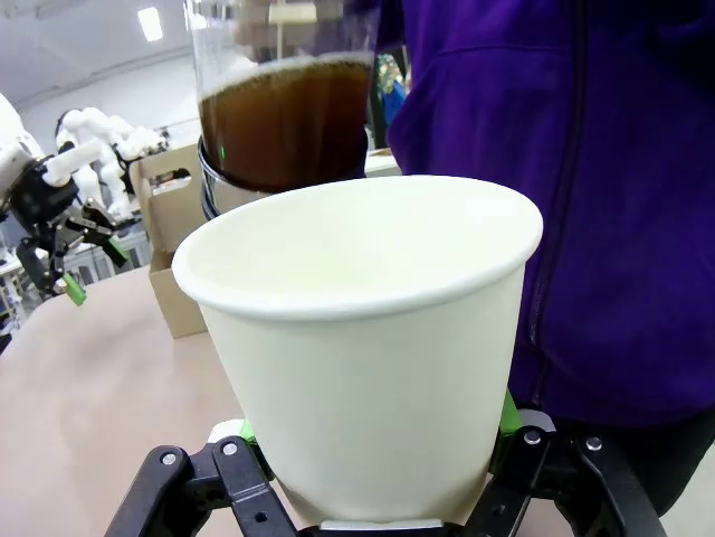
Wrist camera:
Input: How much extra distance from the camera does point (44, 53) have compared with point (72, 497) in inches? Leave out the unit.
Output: 106
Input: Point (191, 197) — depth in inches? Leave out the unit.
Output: 20
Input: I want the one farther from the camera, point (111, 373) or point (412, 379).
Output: point (111, 373)
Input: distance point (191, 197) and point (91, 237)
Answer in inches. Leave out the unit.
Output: 6
